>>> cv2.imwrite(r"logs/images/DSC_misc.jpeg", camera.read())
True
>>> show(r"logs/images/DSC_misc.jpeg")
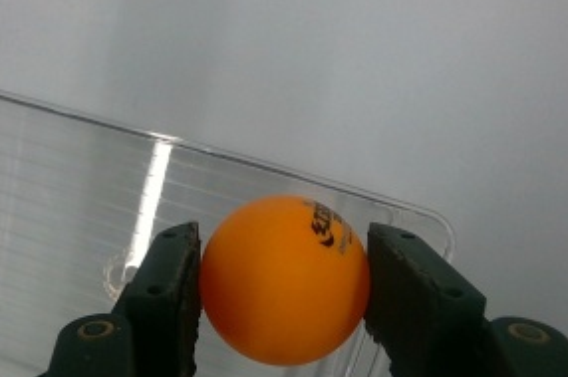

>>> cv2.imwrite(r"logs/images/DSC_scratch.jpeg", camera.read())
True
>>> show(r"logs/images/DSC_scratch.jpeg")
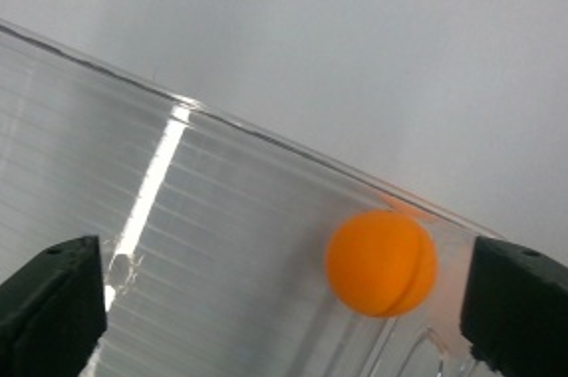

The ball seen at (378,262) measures 3.9 centimetres across.
